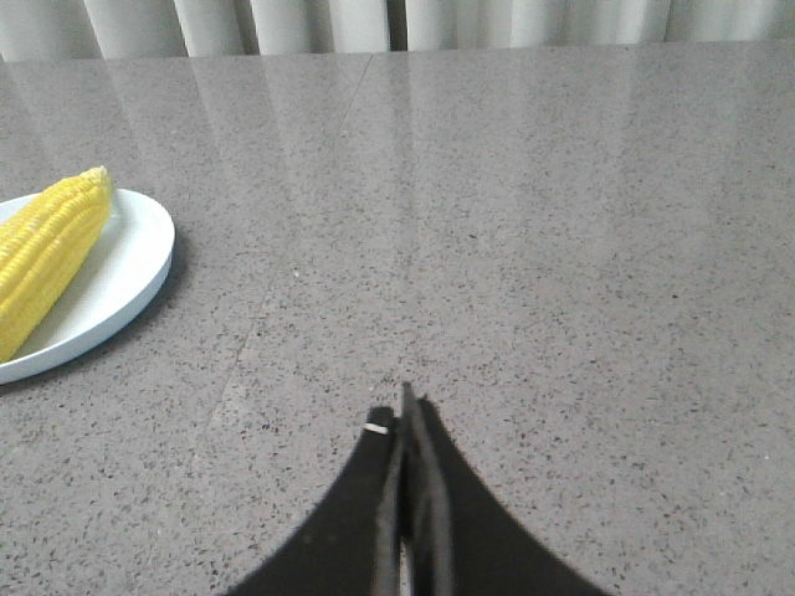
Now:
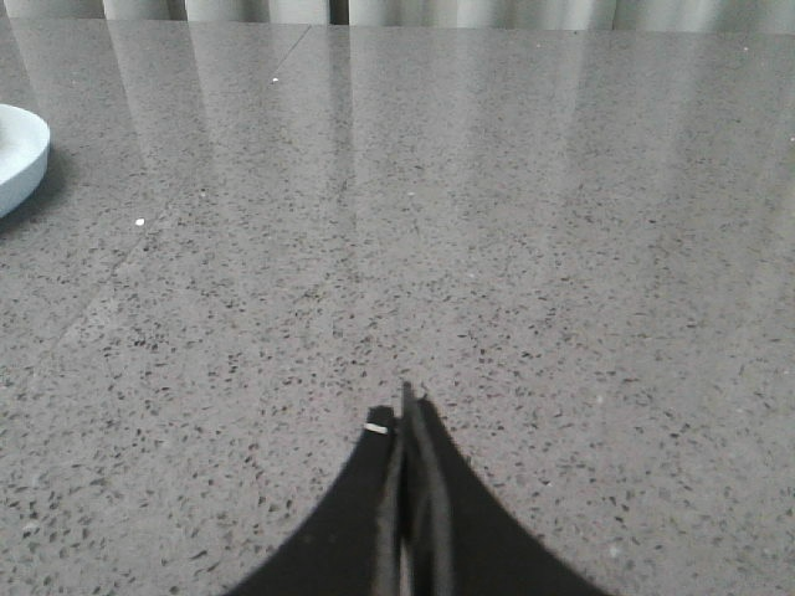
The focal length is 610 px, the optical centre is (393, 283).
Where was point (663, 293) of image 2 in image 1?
[675, 376]
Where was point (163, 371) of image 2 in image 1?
[285, 453]
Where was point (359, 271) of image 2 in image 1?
[425, 354]
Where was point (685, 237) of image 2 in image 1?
[701, 314]
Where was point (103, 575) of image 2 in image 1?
out of view
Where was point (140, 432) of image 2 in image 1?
[276, 506]
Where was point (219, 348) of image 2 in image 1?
[322, 431]
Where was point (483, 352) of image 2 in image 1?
[523, 436]
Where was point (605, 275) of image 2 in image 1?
[627, 357]
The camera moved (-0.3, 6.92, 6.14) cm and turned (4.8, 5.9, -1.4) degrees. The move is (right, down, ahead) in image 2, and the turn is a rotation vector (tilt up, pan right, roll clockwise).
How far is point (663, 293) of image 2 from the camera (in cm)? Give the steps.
In image 1: (675, 376)
Lens distortion: small
Without the rotation = (675, 376) rotated by (-4.8, -5.9, 1.4) degrees = (603, 430)
Shift in y = 430 - 293 = 137 px
Pixels from centre = 430 - 283 = 147 px
Depth = (focal length * move down - pixels from centre * move ahead) / shift = (610 * 6.92 - 147 * 6.14) / 137 = (4221.2 - 902.58) / 137 = 3318.62 / 137 = 24.2 cm
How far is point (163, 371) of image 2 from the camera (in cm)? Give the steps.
In image 1: (285, 453)
Lens distortion: small
Without the rotation = (285, 453) rotated by (-4.8, -5.9, 1.4) degrees = (210, 511)
Shift in y = 511 - 371 = 140 px
Pixels from centre = 511 - 283 = 228 px
Depth = (focal length * move down - pixels from centre * move ahead) / shift = (610 * 6.92 - 228 * 6.14) / 140 = (4221.2 - 1399.92) / 140 = 2821.28 / 140 = 20.2 cm
